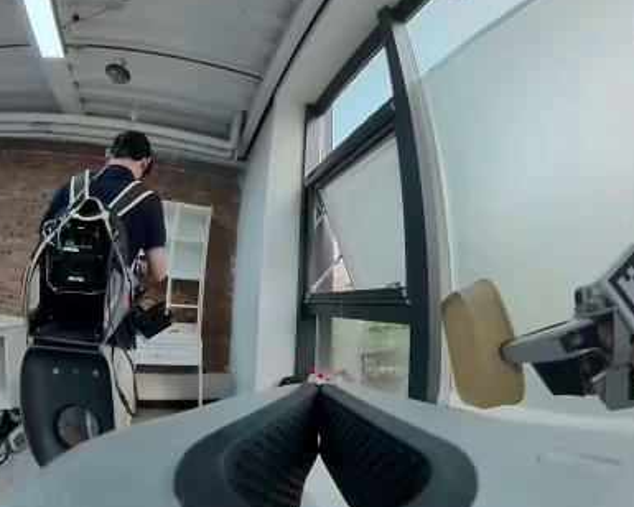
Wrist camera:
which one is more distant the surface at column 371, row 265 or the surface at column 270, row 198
The surface at column 270, row 198.
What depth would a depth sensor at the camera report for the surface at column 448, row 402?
About 0.66 meters.
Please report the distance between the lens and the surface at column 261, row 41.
About 1.55 meters.
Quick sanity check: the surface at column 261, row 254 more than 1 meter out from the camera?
Yes.
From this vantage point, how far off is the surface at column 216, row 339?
About 2.25 meters.
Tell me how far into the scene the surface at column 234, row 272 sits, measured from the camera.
About 2.45 meters.
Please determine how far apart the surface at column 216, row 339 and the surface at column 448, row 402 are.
About 2.16 meters.
